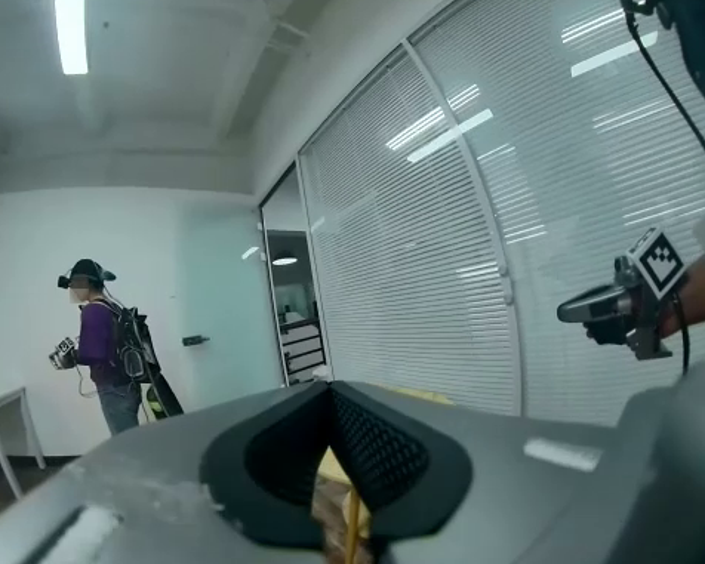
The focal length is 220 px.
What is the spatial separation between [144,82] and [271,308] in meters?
2.69

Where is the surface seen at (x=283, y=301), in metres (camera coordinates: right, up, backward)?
(-0.798, -0.234, -2.525)

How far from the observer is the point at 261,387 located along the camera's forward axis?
6.660ft

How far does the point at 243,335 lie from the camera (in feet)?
6.53

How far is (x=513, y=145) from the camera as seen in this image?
2.126 ft

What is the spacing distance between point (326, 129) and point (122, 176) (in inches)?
80.39

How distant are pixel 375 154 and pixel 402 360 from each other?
3.543 feet

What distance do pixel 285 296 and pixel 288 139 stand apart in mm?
1705

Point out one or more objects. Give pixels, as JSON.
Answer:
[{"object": "yellow table leg", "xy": [353, 535]}]

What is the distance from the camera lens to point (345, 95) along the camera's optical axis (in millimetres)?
1095

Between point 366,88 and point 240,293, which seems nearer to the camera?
point 366,88

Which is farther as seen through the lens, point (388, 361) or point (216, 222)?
point (216, 222)

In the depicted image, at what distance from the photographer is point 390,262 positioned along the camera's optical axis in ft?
3.68

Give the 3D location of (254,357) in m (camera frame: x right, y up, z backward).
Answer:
(-0.950, -0.765, -2.027)

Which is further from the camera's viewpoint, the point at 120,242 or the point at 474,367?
the point at 120,242

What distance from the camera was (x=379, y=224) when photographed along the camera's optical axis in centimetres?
113.8

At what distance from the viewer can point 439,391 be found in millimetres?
973

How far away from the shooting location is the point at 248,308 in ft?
6.75
